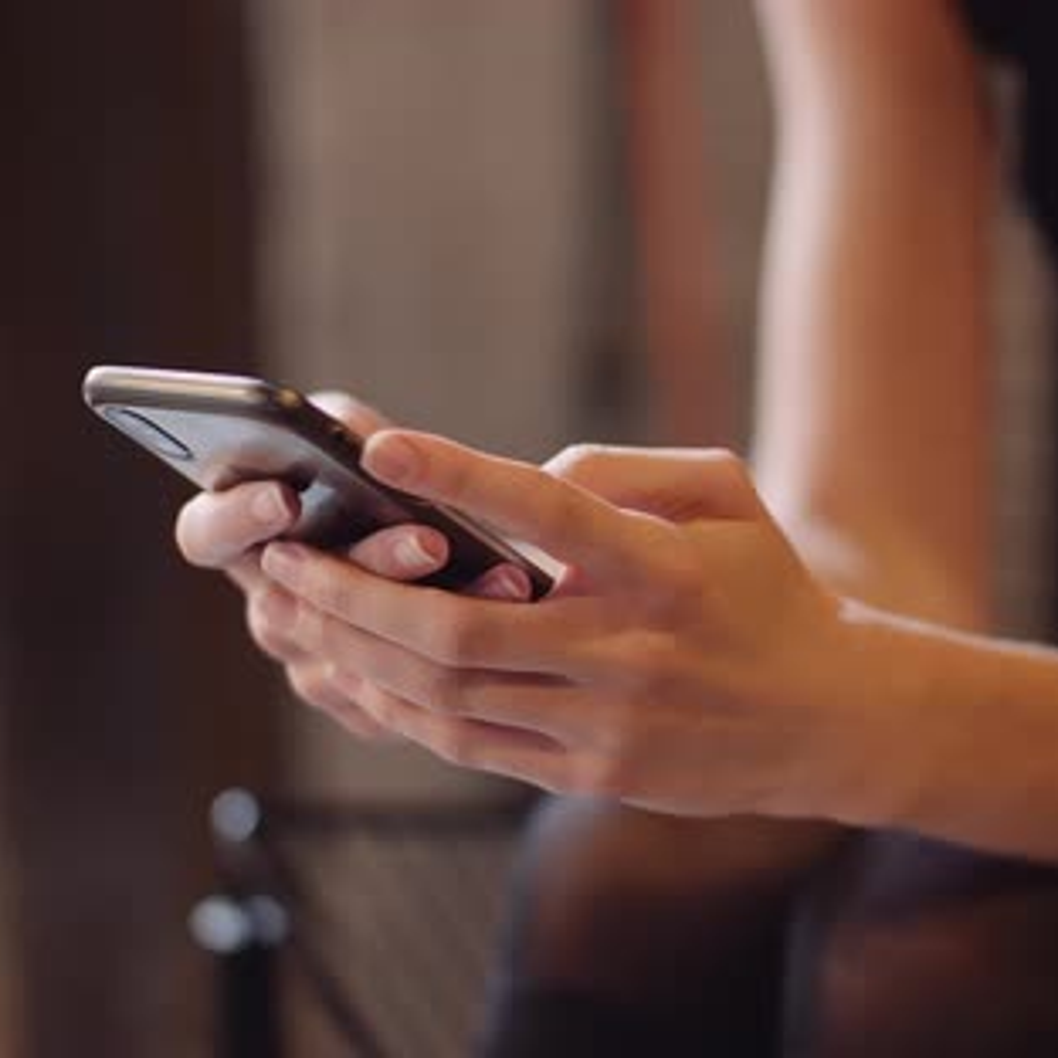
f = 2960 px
How far are the smartphone at (289, 456) and the spot at pixel (632, 686) from each other? Use inches. A rough figure will do. Write numbers in words.
Five inches.
Distance of the smartphone from the lens? Use inches. A rough figure will do. Write numbers in words.
Thirty inches.
Distance of the spot at pixel (964, 744) from the lens? Use inches. A rough figure will do. Write numbers in words.
Thirty-four inches.
What is the depth value of the spot at pixel (249, 493)? Use inches. A rough figure will do. Write numbers in words.
Thirty-one inches.
Find the depth of the spot at pixel (632, 686). Use inches. A rough figure will do. Write numbers in words.
Thirty-two inches.
Find the distance between the spot at pixel (622, 869) and the spot at pixel (964, 744). Use inches. A rough figure will do. Write numbers in words.
Six inches.
